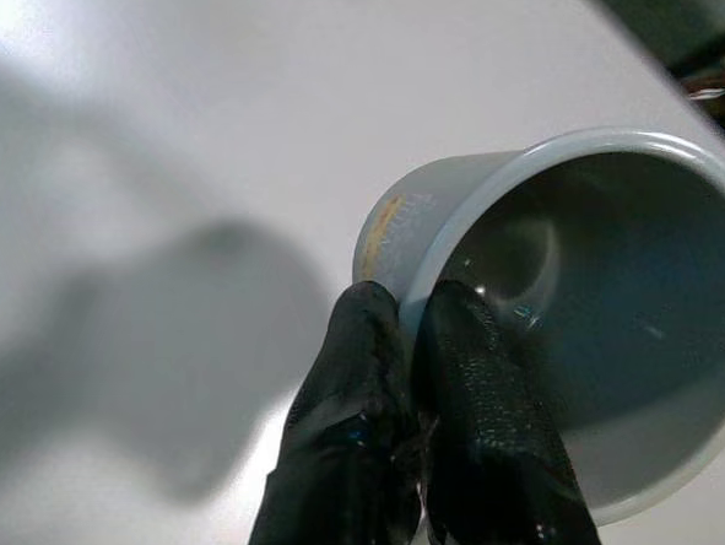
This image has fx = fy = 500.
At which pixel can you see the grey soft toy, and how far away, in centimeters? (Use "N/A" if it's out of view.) N/A
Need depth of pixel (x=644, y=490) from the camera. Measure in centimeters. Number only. 9.9
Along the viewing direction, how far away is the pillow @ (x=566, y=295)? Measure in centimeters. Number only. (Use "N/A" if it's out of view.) N/A
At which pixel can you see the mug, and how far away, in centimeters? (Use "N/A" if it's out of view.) (x=588, y=311), 15.1 centimeters
